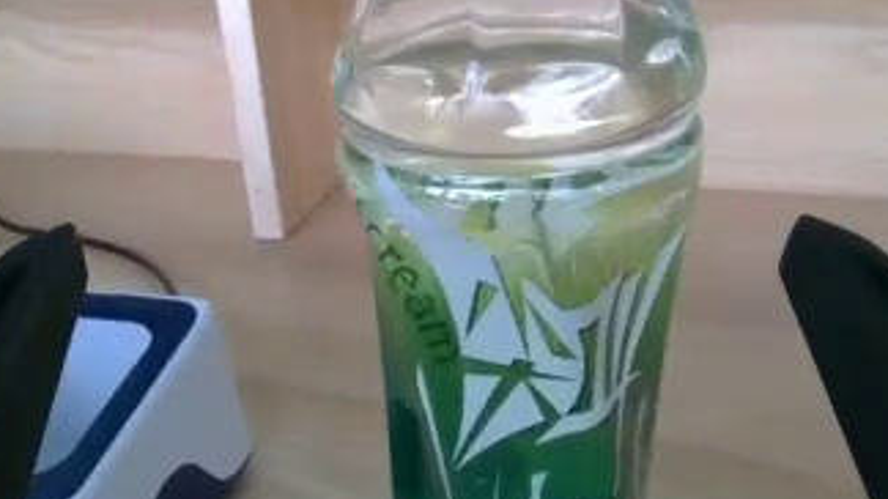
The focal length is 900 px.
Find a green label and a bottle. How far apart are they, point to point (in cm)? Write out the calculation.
Green label: at (522, 264), depth ≈ 15.2 cm
Bottle: at (522, 64), depth ≈ 14.6 cm
Offset in the image plane ≈ 3.3 cm
Depth offset = 15.2 − 14.6 = 0.6 cm
Distance = √(offset in the image plane² + depth offset²) = √(3.3² + 0.6²) = 3.4 cm
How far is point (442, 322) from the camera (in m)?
0.164
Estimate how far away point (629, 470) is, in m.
0.182
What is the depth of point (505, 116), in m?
0.146
